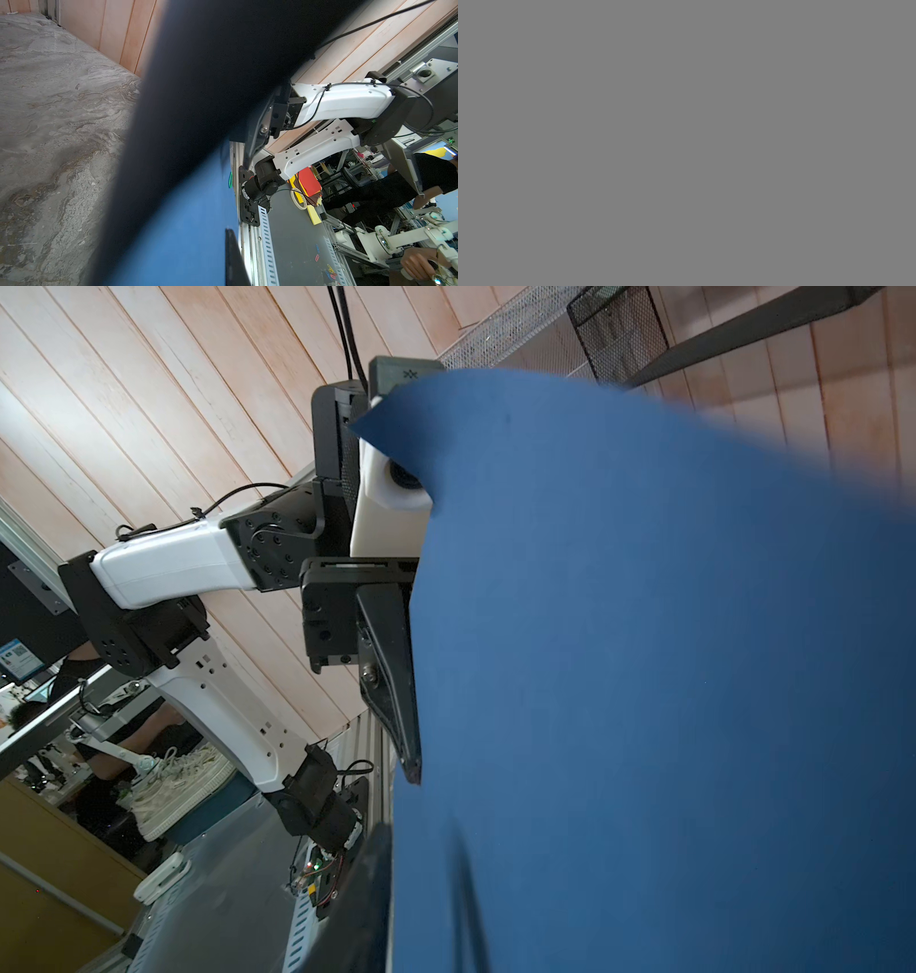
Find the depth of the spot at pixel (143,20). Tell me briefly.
50.6 centimetres, roughly.

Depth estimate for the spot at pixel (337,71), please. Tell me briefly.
Somewhere near 58.7 centimetres.

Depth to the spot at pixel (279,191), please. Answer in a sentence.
I'd estimate 65.5 centimetres.

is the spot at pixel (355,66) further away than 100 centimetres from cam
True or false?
false

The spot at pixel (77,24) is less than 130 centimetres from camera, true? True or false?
true

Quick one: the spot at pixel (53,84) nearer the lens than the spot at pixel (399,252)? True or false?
true

